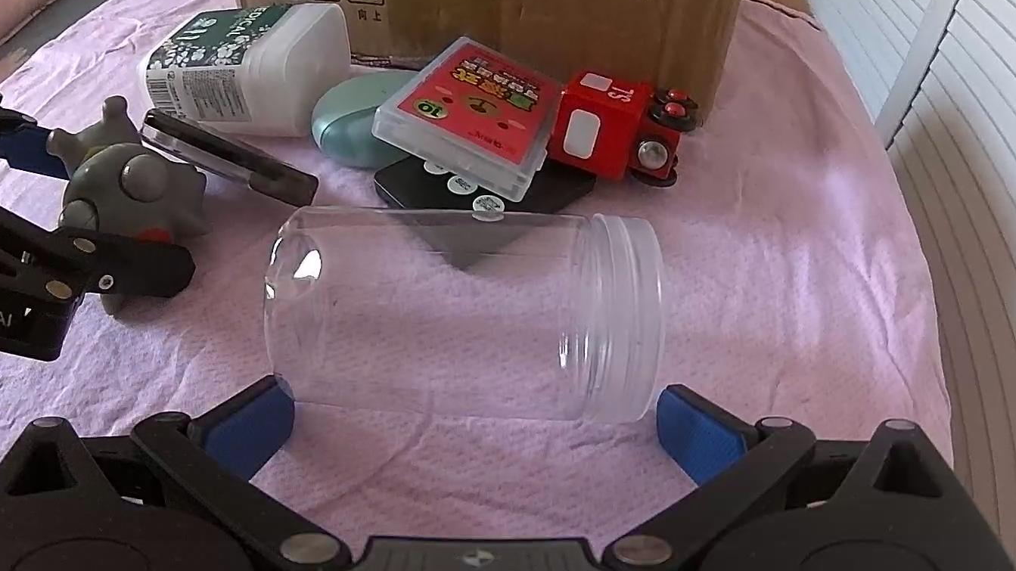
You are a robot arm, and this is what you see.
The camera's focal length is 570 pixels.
Suppose two grippers wait at opposite side edges of the image. Which one, left or right, has the longer reach to the grey toy?
[a] left
[b] right
Answer:
b
Suppose a straight sweep across the picture passes the red toy truck and then the grey toy. Does it end on the right or left side?
[a] left
[b] right
Answer:
a
